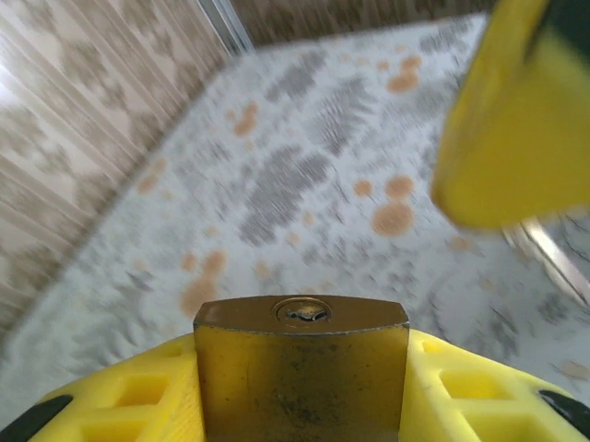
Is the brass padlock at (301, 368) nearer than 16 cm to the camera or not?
yes

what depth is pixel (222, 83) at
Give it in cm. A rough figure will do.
68 cm

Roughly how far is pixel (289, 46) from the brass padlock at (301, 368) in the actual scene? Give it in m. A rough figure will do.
0.68 m

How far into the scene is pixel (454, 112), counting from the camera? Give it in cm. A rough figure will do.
10 cm

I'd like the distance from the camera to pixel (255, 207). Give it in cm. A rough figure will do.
44 cm

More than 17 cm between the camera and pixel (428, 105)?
yes

